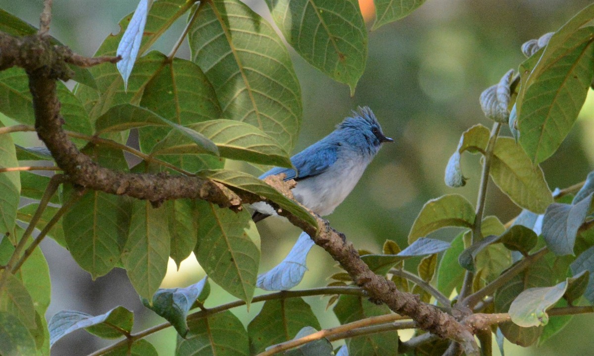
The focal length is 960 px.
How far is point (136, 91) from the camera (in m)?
0.507
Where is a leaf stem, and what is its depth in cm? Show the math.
Pixel: (481, 203)
Edges: (461, 299), (495, 122)
Apparent size = sqrt((495 - 461)^2 + (299 - 122)^2) = 180 px
True size ≈ 10.9 cm
Depth = focal length * true size / apparent size = 960 * 10.9 / 180 = 58.1 cm
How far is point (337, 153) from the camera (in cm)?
83.9
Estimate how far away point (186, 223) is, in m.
0.493
